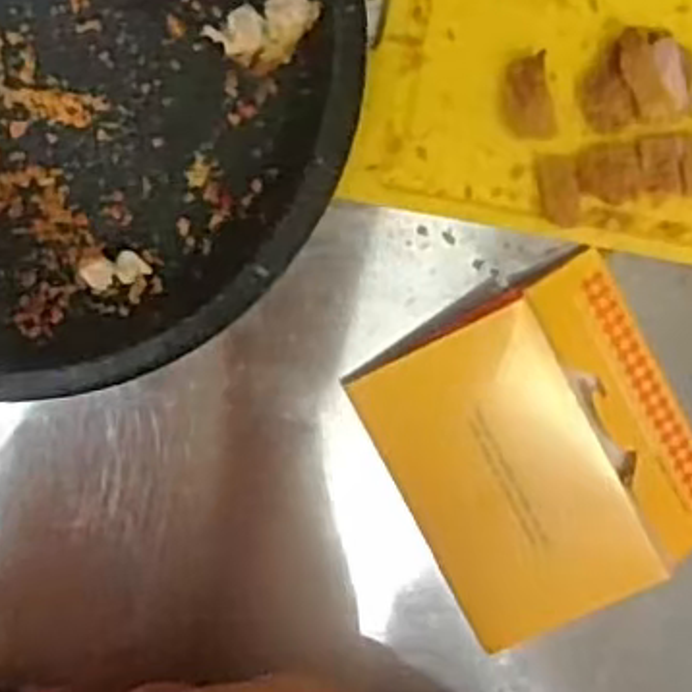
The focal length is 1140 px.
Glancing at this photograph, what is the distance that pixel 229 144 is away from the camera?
1.916 ft

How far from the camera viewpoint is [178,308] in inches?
22.91

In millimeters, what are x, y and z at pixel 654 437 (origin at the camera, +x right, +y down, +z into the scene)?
(169, 49, 684)

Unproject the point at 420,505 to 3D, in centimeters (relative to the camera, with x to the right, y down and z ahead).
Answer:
(3.9, 8.7, 66.3)

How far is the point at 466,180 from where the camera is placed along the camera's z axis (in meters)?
0.637

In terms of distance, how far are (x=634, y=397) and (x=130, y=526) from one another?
0.950 feet

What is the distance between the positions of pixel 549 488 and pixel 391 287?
138 mm

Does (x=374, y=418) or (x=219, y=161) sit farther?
(x=374, y=418)

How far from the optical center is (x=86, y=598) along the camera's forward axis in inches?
24.57

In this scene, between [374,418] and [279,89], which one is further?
[374,418]

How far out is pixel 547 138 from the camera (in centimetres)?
63.4

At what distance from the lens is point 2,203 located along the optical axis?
566mm

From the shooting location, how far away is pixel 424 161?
631 millimetres

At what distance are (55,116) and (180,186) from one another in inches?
2.96

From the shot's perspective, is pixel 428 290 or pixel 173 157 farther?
pixel 428 290

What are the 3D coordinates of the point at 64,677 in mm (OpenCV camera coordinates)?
(-153, 179, 624)

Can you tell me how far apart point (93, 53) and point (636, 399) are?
0.357 meters

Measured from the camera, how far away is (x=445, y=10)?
61.9 centimetres

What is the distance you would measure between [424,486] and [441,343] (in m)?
0.080

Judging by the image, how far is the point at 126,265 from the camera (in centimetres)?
57.8

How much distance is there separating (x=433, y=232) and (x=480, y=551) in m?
0.178
